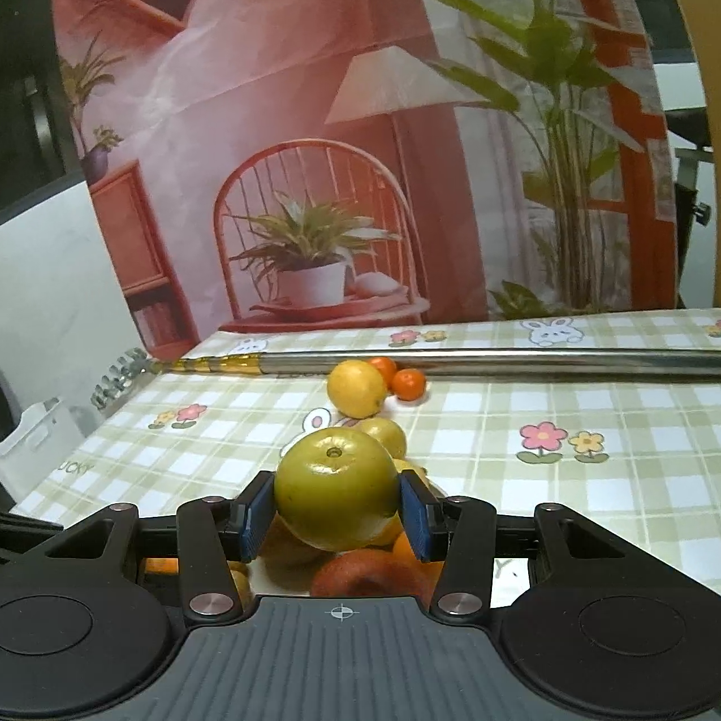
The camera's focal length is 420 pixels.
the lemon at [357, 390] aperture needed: 6.1 cm
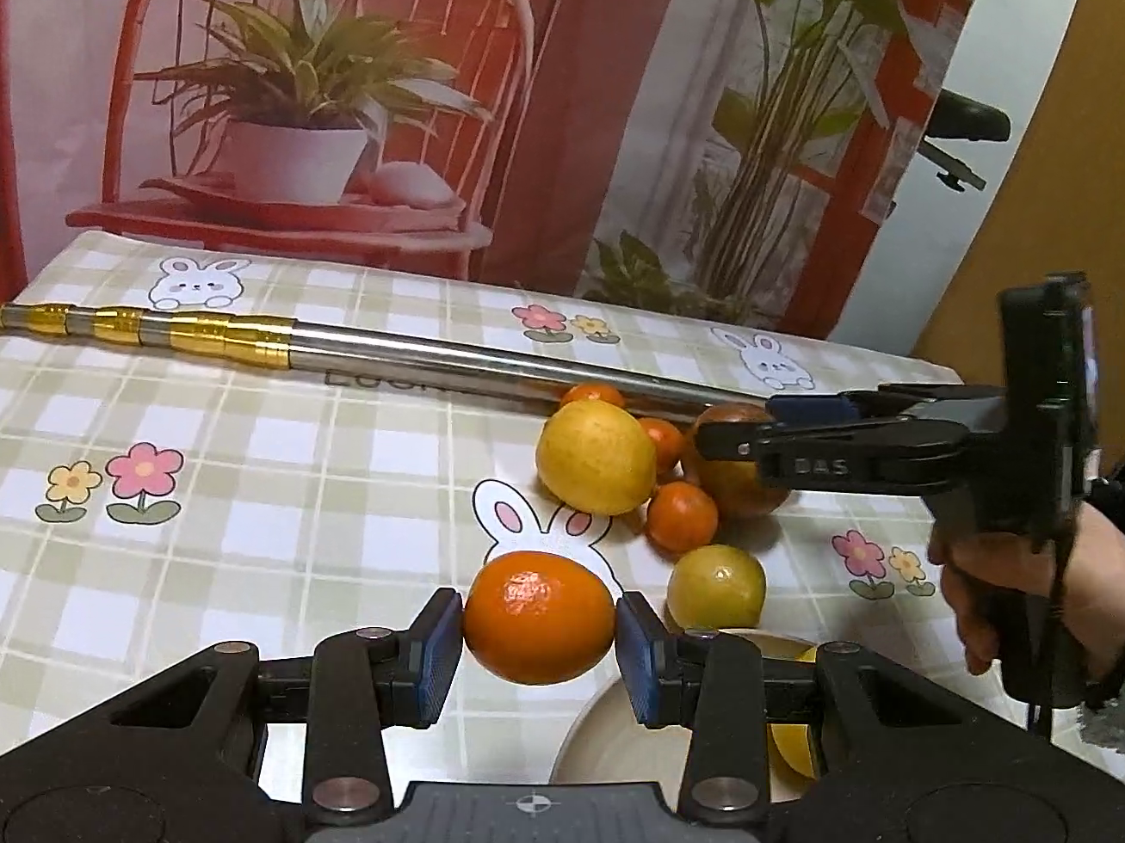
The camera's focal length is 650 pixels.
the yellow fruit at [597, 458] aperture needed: 6.0 cm
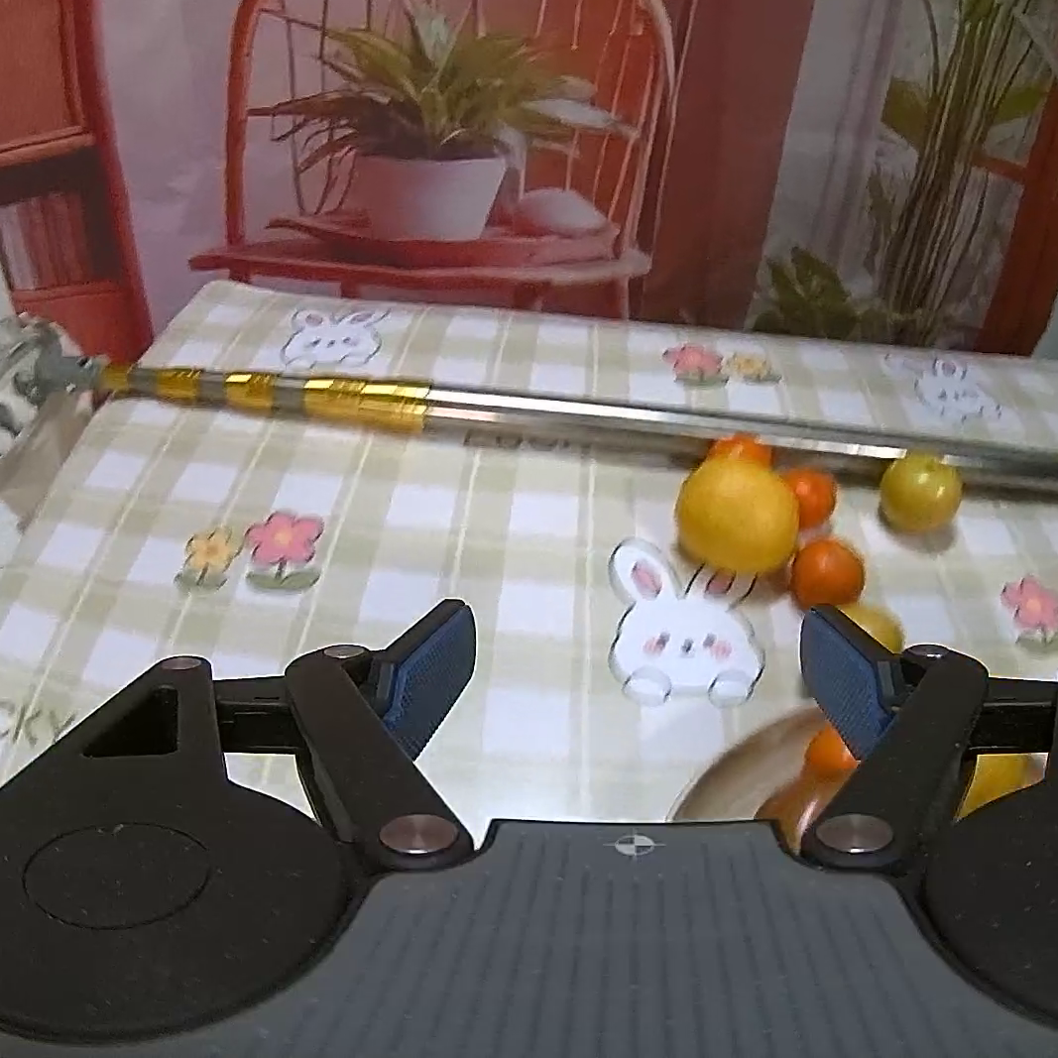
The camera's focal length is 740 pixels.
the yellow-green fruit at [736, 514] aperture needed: 6.0 cm
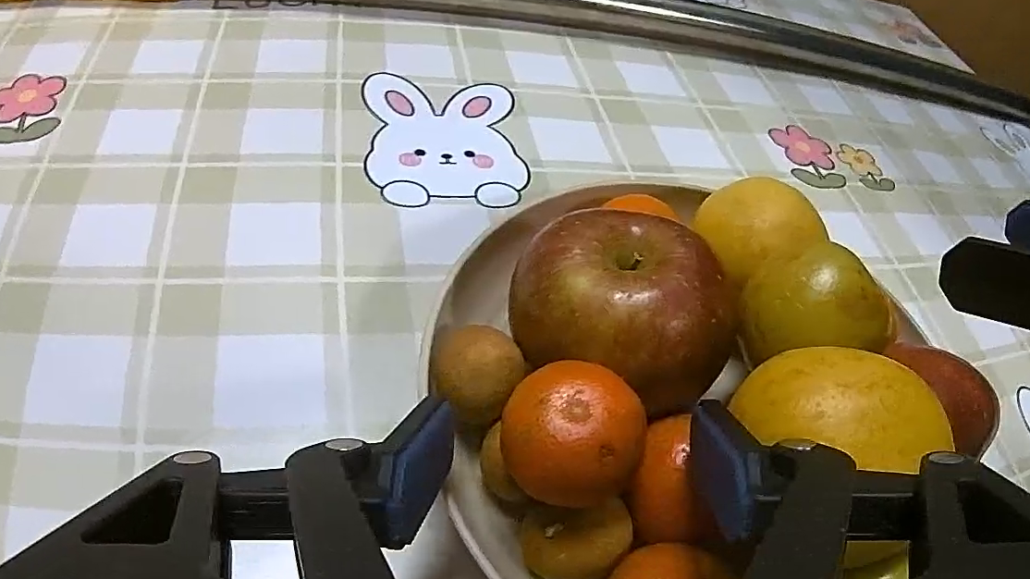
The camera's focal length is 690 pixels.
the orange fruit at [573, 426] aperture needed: 3.2 cm
